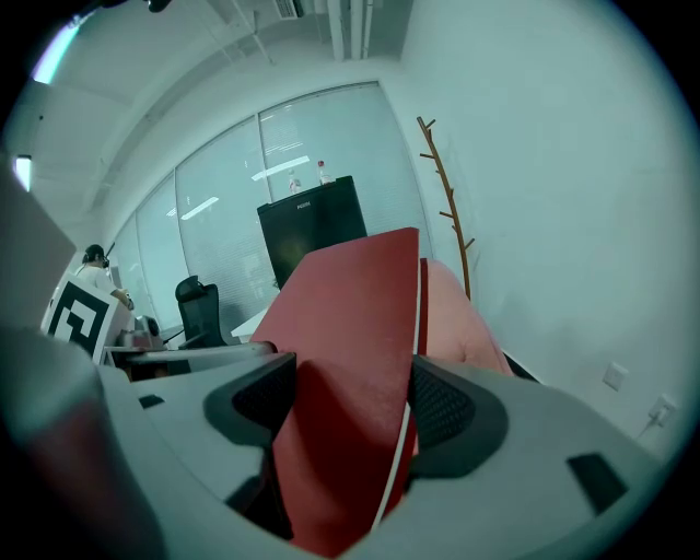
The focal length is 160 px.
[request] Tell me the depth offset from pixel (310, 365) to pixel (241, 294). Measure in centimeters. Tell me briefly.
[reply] 113.4 centimeters farther.
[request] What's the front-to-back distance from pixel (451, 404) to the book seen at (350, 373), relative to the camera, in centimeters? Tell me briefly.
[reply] by 3.6 centimeters
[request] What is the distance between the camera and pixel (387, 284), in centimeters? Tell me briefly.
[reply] Roughly 11.5 centimeters.
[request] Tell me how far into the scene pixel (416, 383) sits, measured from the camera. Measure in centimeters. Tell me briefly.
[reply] About 7.1 centimeters.
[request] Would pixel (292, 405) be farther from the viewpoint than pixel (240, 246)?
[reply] no
